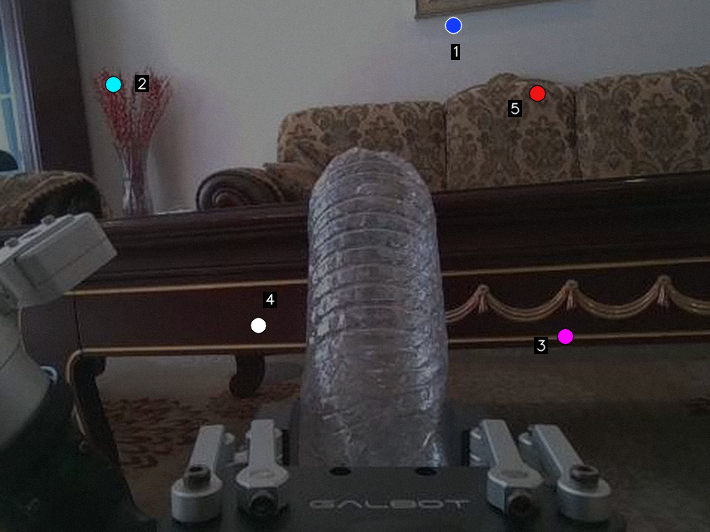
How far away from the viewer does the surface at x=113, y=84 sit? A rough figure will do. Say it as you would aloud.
Two hundred seventy-five centimetres
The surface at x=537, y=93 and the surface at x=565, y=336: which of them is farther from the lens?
The surface at x=537, y=93
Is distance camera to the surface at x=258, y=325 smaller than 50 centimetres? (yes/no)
No
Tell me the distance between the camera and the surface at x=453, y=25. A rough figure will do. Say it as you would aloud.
Two hundred sixty-eight centimetres
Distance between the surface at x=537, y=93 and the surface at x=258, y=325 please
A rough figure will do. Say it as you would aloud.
One hundred ninety-eight centimetres
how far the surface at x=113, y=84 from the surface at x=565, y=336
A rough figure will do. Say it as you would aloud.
Two hundred sixty-four centimetres
